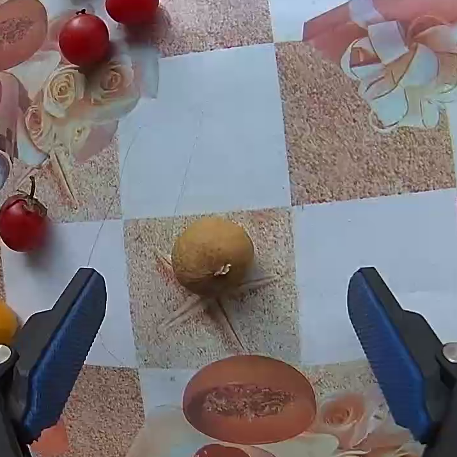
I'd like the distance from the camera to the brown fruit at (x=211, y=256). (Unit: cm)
12.1cm
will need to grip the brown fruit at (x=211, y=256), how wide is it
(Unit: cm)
2.5cm
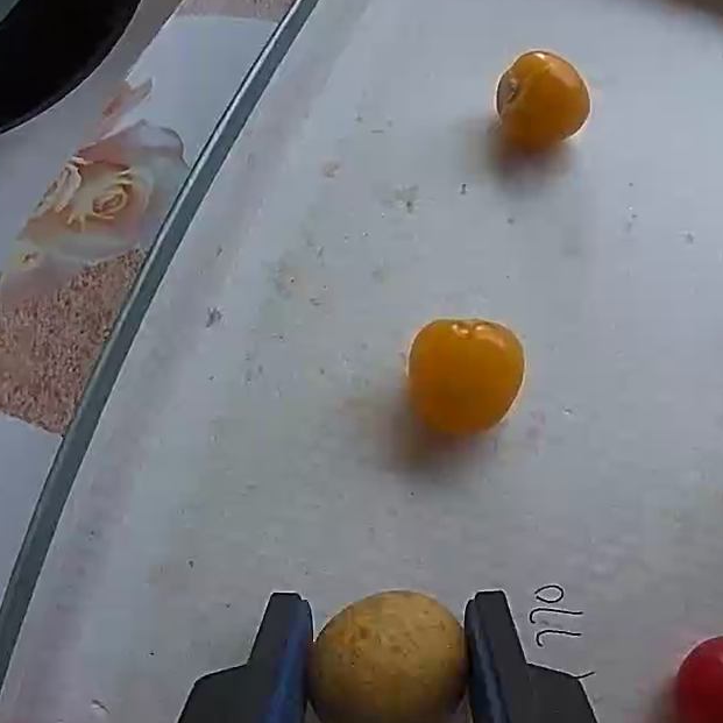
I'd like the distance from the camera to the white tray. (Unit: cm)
13.7cm
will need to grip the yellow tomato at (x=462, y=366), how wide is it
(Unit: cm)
2.1cm
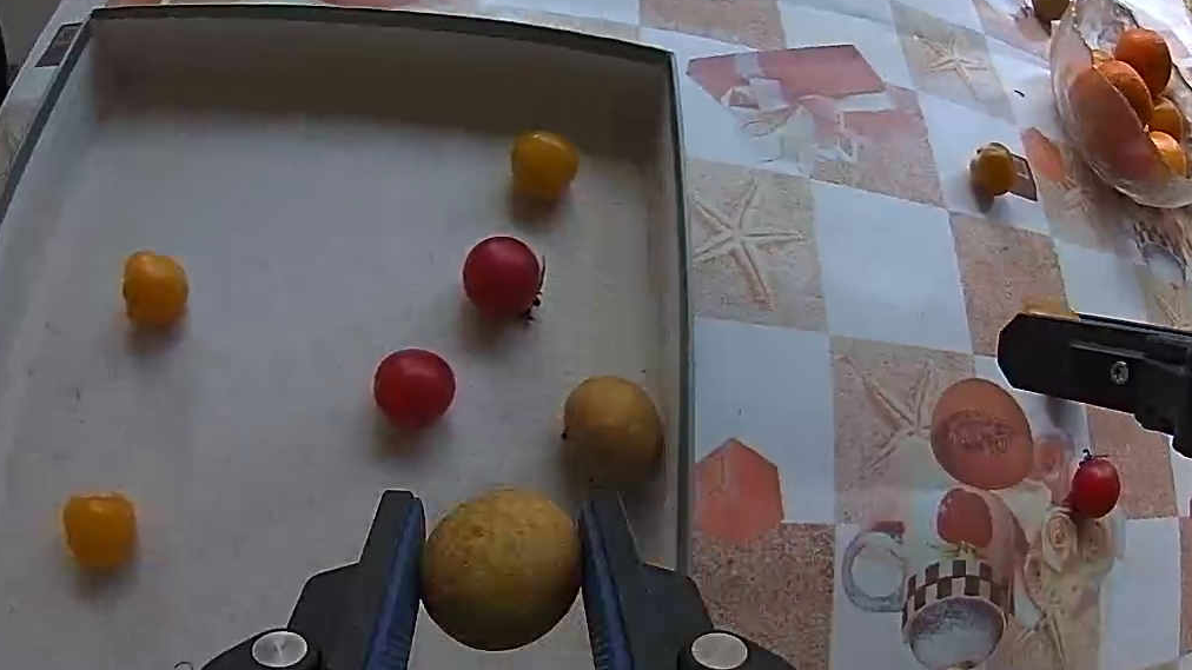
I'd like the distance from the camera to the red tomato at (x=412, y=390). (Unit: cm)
18.7cm
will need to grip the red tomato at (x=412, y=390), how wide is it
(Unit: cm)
2.1cm
